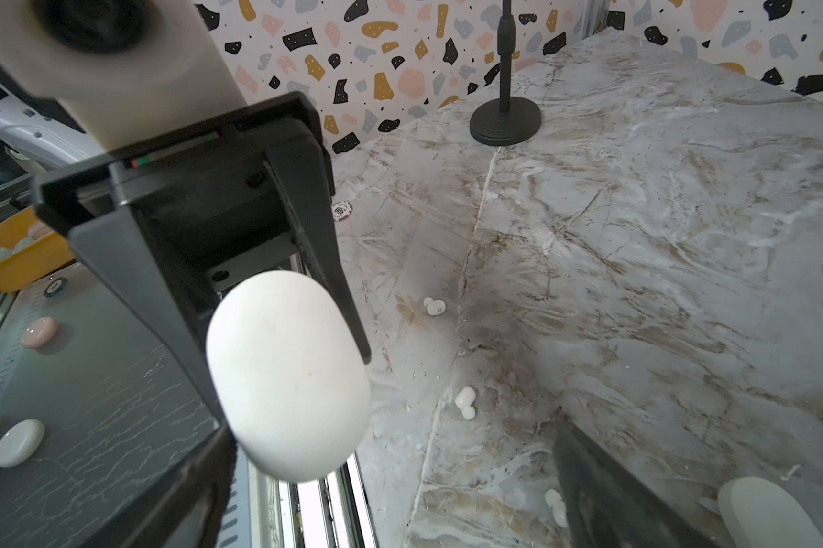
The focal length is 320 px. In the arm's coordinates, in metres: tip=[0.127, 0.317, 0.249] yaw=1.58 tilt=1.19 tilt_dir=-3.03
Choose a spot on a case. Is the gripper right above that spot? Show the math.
Case: pixel (288, 376)
Spot straight below the gripper: (460, 513)
Offset right in the picture ~ -0.025 m
Offset up in the picture ~ 0.012 m
Picture right, in the arm's axes = (cos(yaw), sin(yaw)) = (cos(1.58), sin(1.58)) = (-0.009, 1.000)
Picture up, in the arm's axes = (-sin(yaw), cos(yaw)) = (-1.000, -0.009)
Move = offset right * picture right + offset up * picture up = -0.025 * (-0.009, 1.000) + 0.012 * (-1.000, -0.009) = (-0.012, -0.025) m
Target = tip + move = (0.127, 0.317) + (-0.012, -0.025) = (0.115, 0.292) m
Length of the move = sqrt((-0.012)**2 + (-0.025)**2) = 0.028 m
Lined up (within 0.02 m)? 0.028 >= 0.02, so no
